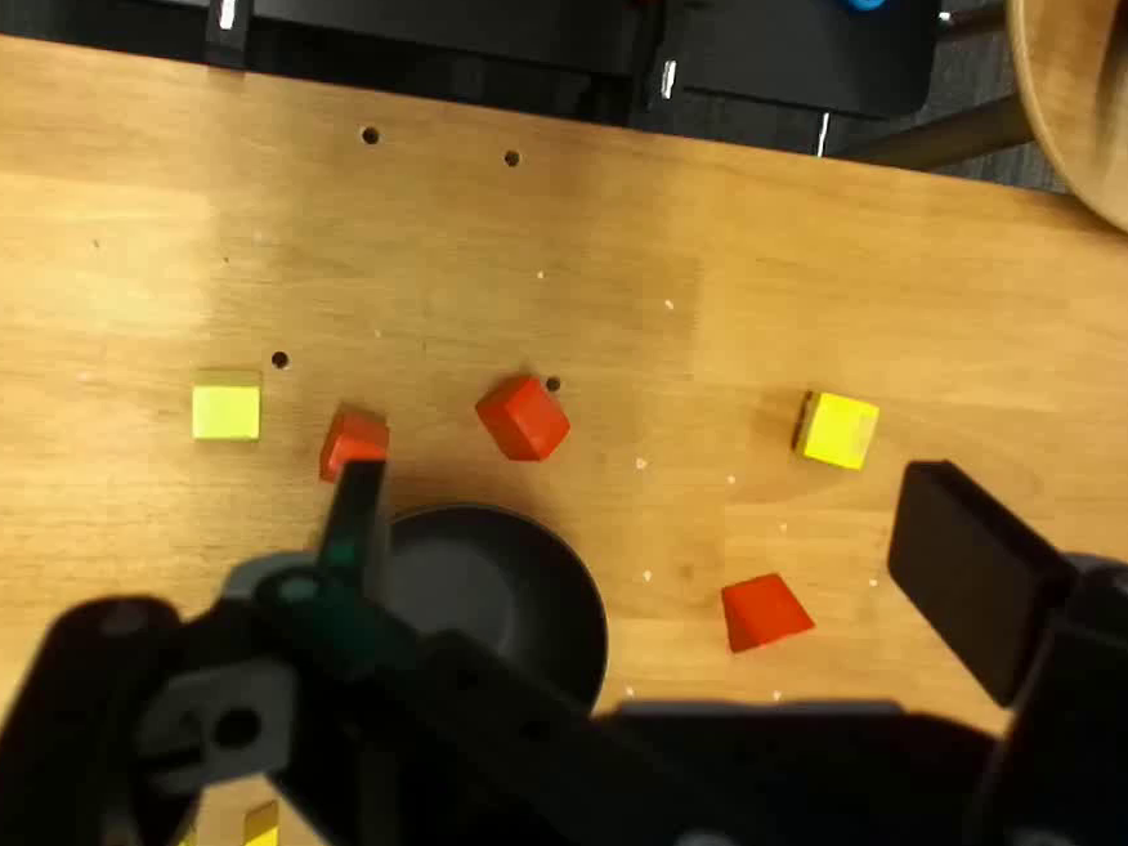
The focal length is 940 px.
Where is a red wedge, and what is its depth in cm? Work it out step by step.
Pixel: (764, 612)
Endpoints: (725, 622), (797, 599)
Size in the image = sqrt((797 - 725)**2 + (622 - 599)**2) = 76 px
Real size ~ 4.7 cm
Depth = focal length * real size / size in the image = 940 * 4.7 / 76 = 58.1 cm
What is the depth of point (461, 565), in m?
0.559
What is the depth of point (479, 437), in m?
0.555
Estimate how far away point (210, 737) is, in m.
0.112
